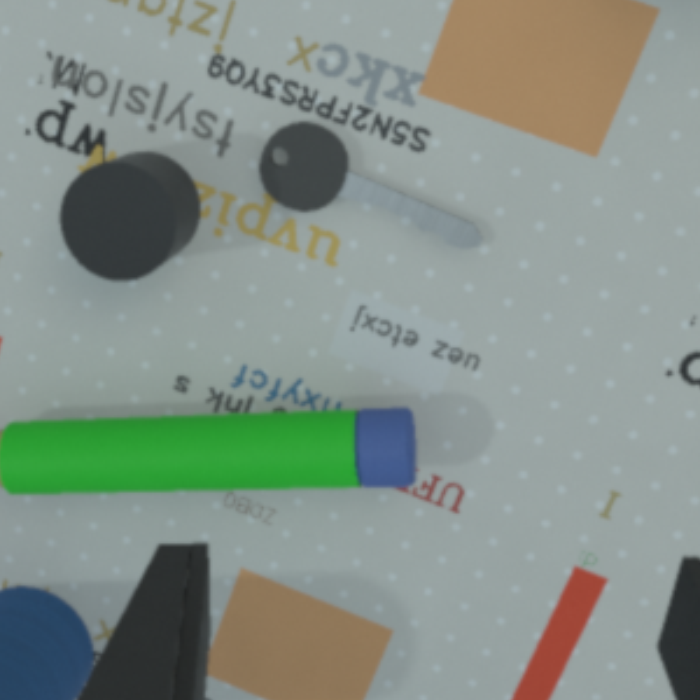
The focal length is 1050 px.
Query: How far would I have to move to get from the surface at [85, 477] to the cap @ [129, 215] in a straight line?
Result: Around 62 millimetres, point to point.
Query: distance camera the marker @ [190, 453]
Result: Maybe 232 millimetres.
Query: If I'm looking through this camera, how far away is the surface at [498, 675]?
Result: 258 millimetres, roughly.
